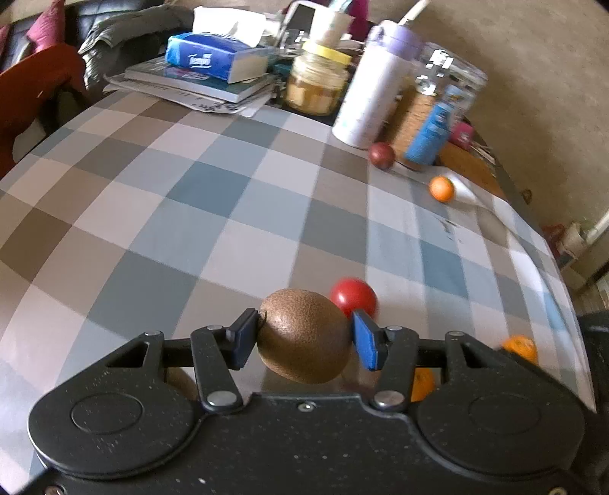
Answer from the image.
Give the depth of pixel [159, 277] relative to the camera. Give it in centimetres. 18.3 centimetres, roughly.
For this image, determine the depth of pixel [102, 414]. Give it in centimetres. It's about 4.4 centimetres away.
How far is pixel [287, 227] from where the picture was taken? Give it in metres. I'd estimate 0.250 metres.
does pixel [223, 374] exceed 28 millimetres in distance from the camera Yes
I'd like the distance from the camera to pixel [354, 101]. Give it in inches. I'd estimate 13.7 inches.
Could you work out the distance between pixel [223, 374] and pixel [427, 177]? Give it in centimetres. I'd say 42.1 centimetres.
